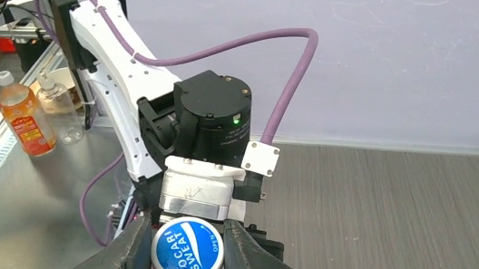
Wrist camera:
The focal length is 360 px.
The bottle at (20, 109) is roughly 78 millimetres across.
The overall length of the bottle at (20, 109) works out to 201 millimetres.
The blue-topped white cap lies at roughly 137 millimetres from the camera.
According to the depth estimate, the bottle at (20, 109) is 752 millimetres from the camera.
